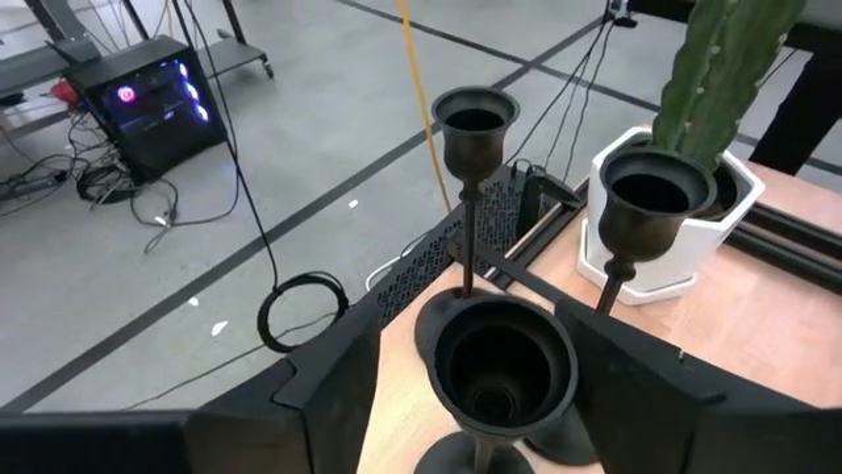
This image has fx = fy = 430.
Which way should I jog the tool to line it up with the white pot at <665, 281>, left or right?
right
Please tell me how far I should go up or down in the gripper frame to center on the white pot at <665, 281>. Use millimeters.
128 mm down
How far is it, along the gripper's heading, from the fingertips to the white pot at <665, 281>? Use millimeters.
293 mm
